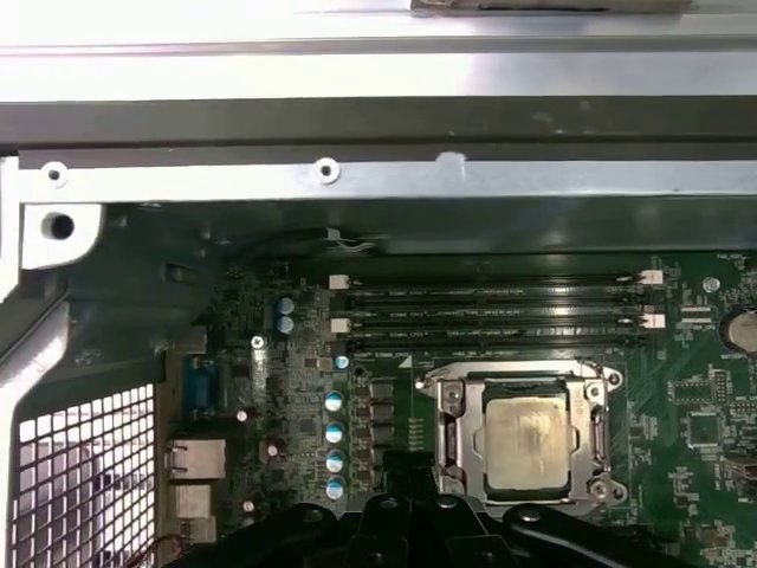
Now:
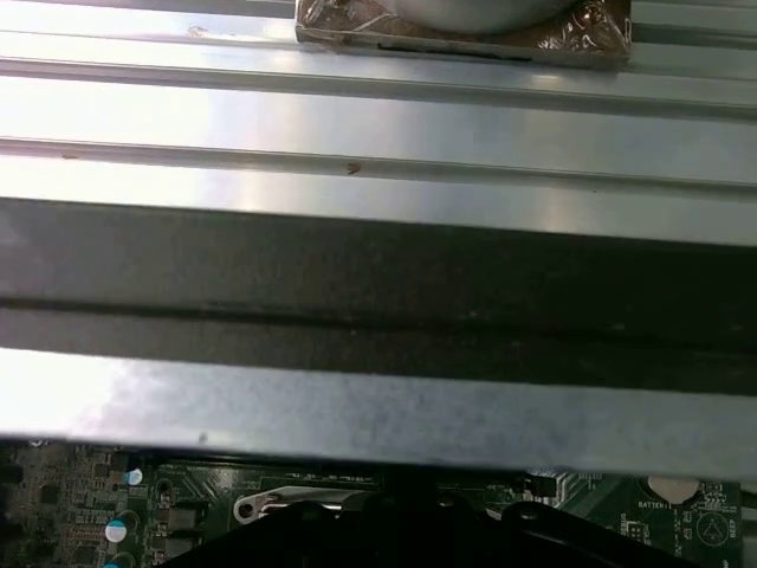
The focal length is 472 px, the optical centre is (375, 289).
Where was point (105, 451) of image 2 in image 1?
[311, 348]
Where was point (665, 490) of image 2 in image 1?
[743, 342]
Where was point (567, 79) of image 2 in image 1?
[638, 24]
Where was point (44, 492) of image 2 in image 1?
[268, 382]
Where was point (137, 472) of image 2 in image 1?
[343, 358]
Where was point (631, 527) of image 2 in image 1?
[716, 373]
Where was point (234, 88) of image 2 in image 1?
[361, 52]
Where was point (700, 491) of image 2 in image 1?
out of view
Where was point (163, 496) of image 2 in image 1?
[360, 378]
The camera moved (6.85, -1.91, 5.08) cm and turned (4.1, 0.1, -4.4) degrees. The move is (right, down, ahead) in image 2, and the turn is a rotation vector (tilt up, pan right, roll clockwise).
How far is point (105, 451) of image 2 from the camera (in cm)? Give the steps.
In image 1: (311, 348)
Lens distortion: small
With the camera's turn undone = (311, 348) rotated by (-4.1, -0.1, 4.4) degrees = (304, 377)
Parallax in x = 304 - 105 = 199 px
Pixels from centre = 304 - 375 = -71 px
Depth = (focal length * move right - pixels from centre * move ahead) / parallax = (472 * 6.85 - (-71) * 5.08) / 199 = (3233.2 - (-360.68)) / 199 = 3593.88 / 199 = 18.1 cm
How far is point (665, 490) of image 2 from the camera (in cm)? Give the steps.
In image 1: (743, 342)
Lens distortion: small
With the camera's turn undone = (743, 342) rotated by (-4.1, -0.1, 4.4) degrees = (740, 405)
Parallax in y = 405 - 490 = -85 px
Pixels from centre = 405 - 289 = 116 px
Depth = (focal length * move down - pixels from centre * move ahead) / parallax = (472 * (-1.91) - 116 * 5.08) / (-85) = (-901.52 - 589.28) / (-85) = -1490.8 / (-85) = 17.5 cm
